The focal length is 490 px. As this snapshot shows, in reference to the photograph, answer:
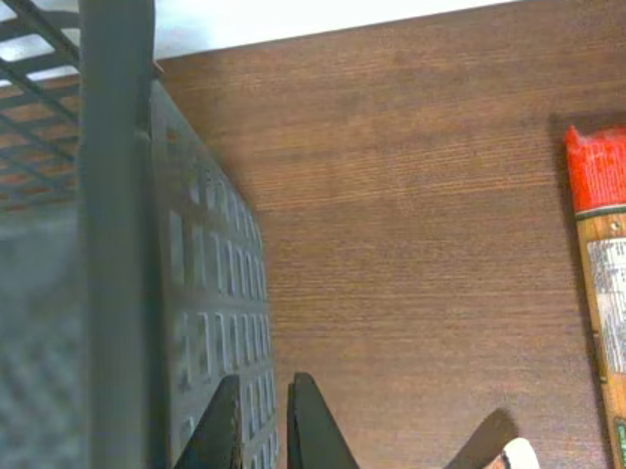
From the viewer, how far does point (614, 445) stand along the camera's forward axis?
0.317 metres

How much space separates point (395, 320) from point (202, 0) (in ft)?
0.914

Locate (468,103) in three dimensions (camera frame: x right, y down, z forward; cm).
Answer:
(11.8, -10.0, 37.7)

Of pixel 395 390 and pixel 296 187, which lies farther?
pixel 296 187

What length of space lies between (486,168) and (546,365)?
14.2 centimetres

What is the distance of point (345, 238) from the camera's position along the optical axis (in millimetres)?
376

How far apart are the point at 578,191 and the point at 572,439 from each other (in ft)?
0.530

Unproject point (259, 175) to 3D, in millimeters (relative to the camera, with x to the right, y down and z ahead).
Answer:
(-45, -49, 397)

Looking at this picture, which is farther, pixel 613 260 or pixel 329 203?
pixel 329 203

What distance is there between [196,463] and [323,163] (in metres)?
0.339

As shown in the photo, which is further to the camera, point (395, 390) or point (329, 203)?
point (329, 203)

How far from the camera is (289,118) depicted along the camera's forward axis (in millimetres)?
400

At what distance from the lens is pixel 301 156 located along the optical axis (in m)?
0.393

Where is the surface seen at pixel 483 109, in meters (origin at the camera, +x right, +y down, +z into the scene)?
(0.128, -0.094, 0.374)

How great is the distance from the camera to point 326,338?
366 mm

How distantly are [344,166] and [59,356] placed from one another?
10.67 inches

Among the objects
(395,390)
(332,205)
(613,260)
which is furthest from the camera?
(332,205)

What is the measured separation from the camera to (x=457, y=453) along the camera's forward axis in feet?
1.111

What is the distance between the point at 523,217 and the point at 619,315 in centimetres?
8.5

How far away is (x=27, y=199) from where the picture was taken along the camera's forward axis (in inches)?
14.66

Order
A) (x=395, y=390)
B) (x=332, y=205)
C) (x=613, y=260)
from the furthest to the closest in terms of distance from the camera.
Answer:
(x=332, y=205) → (x=395, y=390) → (x=613, y=260)

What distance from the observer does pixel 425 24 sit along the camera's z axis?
1.291 ft

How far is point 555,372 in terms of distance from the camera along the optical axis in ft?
1.106
